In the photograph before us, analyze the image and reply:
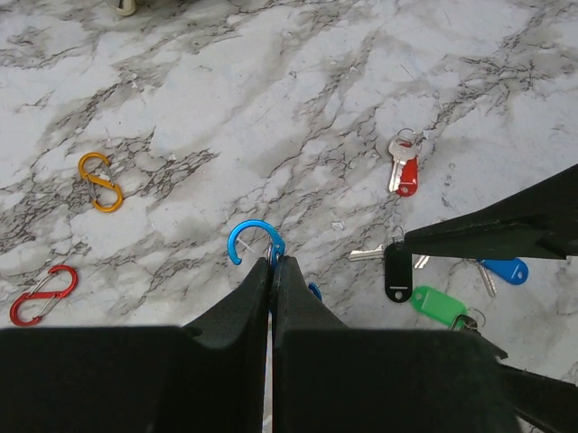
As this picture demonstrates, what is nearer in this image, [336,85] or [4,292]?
[4,292]

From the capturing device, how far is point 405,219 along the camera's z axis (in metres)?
0.30

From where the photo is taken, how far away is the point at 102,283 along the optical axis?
0.26 meters

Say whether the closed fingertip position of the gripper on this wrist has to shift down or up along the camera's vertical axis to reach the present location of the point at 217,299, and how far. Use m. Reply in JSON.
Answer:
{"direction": "down", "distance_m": 0.041}

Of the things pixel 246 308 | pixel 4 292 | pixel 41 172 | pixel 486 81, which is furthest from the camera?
pixel 486 81

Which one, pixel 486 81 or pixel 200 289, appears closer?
pixel 200 289

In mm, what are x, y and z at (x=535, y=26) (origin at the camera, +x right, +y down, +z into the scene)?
(254, -204, 366)

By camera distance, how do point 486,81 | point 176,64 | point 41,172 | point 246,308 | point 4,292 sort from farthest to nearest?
point 486,81 > point 176,64 > point 41,172 > point 4,292 > point 246,308

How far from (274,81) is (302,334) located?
0.32m

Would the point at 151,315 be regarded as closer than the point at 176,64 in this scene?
Yes

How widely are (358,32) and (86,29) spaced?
0.815 feet

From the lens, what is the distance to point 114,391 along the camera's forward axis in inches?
1.18

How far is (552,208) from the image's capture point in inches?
4.67

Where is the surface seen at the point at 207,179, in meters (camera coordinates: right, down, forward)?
(-0.070, -0.035, 0.290)

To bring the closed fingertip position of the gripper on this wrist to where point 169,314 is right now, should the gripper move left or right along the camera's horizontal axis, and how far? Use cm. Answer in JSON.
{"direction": "left", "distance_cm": 8.4}

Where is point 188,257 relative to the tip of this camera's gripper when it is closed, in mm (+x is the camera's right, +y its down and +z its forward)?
(-73, 10, 125)

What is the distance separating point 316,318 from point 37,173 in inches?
11.41

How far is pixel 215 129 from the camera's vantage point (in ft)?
0.99

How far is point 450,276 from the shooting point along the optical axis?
0.29 meters

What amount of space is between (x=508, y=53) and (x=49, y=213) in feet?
1.46

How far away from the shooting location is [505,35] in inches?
14.15

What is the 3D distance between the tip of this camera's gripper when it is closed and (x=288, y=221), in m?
0.14

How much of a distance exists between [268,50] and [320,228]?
0.17 metres

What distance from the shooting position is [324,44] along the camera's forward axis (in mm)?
333

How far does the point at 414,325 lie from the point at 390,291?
3.2cm

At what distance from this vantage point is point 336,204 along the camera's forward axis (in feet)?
0.97

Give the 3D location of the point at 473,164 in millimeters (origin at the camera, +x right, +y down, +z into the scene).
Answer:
(165, -52, 320)
